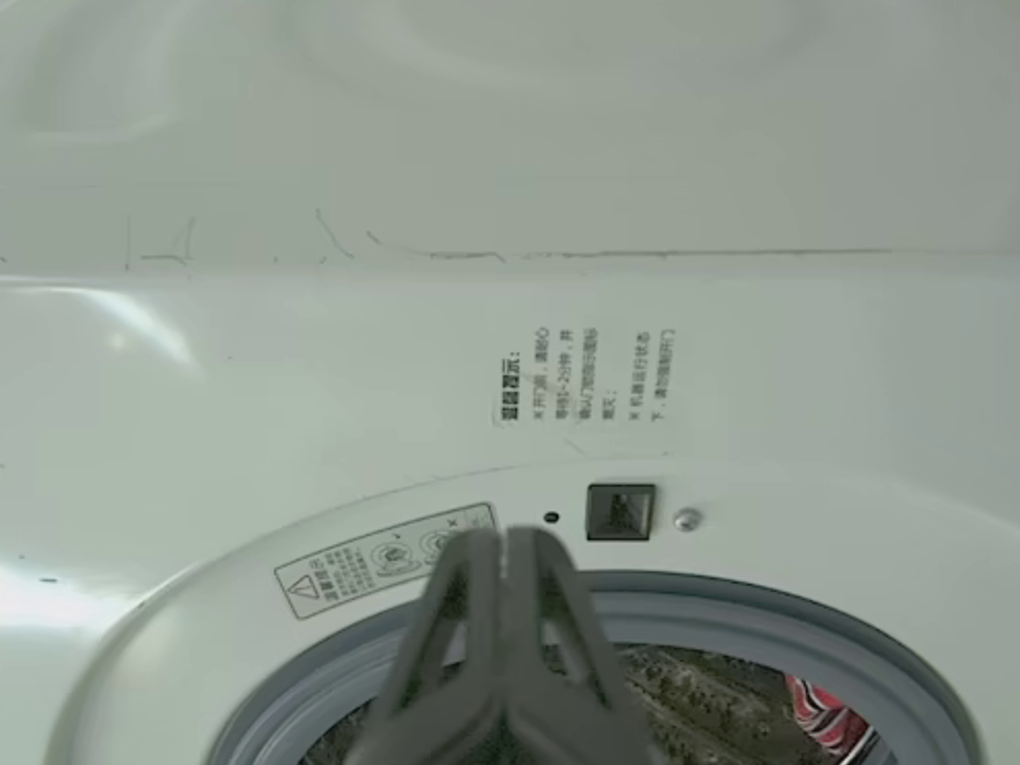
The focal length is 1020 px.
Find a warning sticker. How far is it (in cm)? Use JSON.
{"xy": [584, 374], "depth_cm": 28.1}
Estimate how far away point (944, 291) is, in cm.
26.7
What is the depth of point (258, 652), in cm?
37.9
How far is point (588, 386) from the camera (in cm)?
28.3
